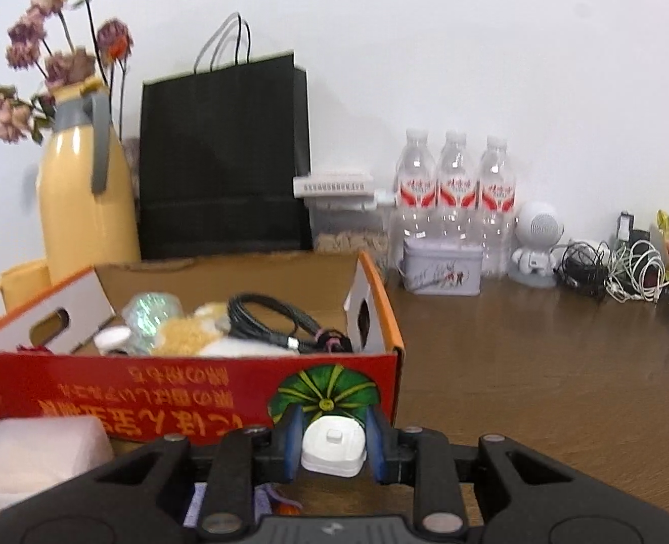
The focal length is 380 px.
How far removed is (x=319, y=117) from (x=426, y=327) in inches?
15.10

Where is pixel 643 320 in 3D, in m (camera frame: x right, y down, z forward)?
(0.439, 0.050, 0.398)

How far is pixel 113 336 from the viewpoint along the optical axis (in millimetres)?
324

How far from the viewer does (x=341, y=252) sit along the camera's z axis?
1.296 feet

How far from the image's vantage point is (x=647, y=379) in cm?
25.7

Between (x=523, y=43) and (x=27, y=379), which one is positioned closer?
(x=27, y=379)

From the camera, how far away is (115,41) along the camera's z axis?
384 millimetres

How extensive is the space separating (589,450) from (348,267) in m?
0.288

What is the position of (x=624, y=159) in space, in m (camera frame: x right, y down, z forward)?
(0.535, -0.233, 0.527)

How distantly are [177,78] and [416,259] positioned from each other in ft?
1.447

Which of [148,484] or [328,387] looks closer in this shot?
[148,484]

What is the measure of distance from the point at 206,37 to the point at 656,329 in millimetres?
836

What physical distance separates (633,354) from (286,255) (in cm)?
39.9

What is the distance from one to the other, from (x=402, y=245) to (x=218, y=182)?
282 millimetres

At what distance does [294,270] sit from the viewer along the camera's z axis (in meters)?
0.398

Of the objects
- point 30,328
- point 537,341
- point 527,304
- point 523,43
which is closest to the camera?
point 30,328

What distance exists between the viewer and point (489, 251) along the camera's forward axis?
547 mm

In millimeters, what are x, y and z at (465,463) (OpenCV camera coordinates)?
(34, 48, 83)

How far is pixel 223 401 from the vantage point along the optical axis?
186 mm

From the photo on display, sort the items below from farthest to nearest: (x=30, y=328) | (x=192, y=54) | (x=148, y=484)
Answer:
(x=192, y=54)
(x=30, y=328)
(x=148, y=484)

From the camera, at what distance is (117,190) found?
416 millimetres

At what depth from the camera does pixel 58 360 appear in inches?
6.98

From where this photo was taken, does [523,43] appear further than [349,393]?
Yes
